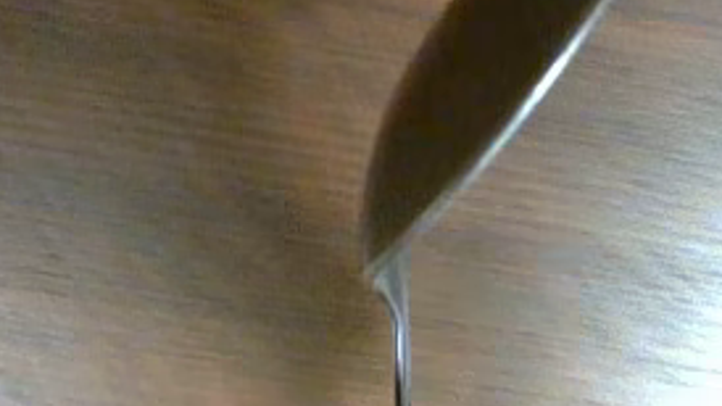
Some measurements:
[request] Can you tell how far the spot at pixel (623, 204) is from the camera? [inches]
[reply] About 3.6 in
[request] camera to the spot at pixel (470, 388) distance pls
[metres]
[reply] About 0.107 m
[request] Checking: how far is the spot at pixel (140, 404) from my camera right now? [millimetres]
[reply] About 110 mm
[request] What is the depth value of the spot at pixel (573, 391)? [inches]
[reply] About 4.2 in
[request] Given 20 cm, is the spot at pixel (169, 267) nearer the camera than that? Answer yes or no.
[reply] Yes
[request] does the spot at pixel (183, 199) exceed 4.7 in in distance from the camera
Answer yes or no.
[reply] No
